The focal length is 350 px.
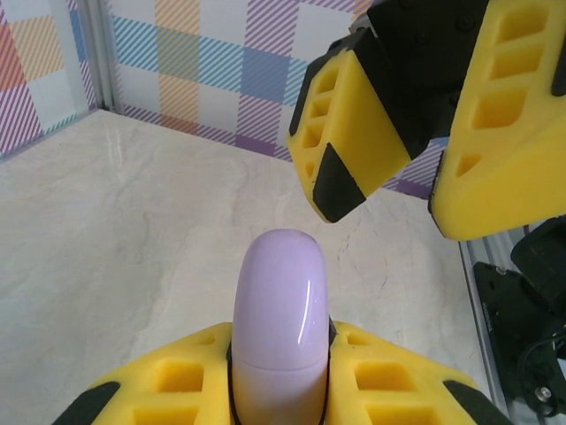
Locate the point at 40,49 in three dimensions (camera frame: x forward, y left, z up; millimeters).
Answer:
(579, 400, 277)

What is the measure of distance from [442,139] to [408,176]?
0.096 metres

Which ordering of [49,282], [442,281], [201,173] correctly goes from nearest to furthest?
[49,282]
[442,281]
[201,173]

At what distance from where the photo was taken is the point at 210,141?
0.670 metres

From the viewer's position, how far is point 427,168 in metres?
0.673

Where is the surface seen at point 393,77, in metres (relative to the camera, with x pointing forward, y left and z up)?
(0.146, -0.049, 0.057)

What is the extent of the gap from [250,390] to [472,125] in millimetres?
79

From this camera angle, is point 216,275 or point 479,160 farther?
point 216,275

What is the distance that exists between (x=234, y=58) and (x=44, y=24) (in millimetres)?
320

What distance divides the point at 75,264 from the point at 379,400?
1.418 ft

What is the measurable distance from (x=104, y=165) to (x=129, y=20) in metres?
0.305

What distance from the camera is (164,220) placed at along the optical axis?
484mm

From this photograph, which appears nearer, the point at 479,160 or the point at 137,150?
the point at 479,160

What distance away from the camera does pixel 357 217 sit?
0.558 metres

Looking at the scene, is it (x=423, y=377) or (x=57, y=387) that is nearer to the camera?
(x=423, y=377)

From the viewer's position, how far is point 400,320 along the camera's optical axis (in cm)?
41.6

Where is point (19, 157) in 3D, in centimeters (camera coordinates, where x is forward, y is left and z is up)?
(54.1, 40.7, 8.9)

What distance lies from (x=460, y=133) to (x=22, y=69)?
27.22 inches

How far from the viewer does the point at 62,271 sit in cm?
39.4

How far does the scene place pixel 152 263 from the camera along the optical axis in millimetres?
424

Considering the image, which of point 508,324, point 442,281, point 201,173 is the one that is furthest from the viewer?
point 201,173

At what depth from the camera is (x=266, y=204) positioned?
54.9 cm

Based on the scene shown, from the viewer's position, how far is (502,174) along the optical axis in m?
0.078
